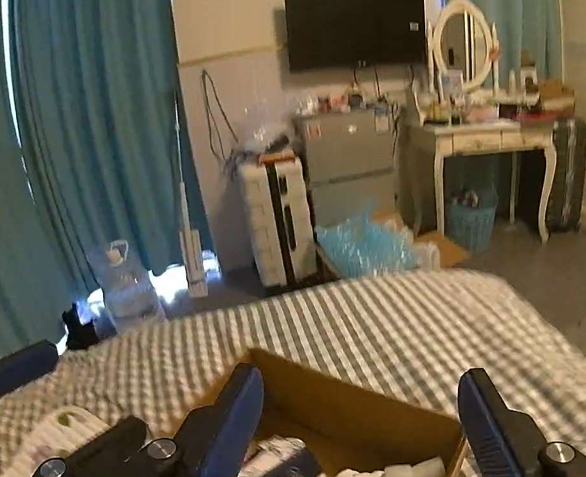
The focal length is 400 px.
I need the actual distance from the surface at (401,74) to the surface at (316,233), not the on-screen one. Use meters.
Roughly 1.00 m.

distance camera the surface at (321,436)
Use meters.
Roughly 0.37 m.

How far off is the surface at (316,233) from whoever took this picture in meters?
Roughly 1.71 m.

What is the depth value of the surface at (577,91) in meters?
Roughly 1.85 m.

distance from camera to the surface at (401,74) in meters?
Roughly 1.93 m.

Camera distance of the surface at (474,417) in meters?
Roughly 0.09 m.

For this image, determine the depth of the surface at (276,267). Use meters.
Roughly 1.83 m.

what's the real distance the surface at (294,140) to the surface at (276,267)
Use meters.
Roughly 0.58 m.

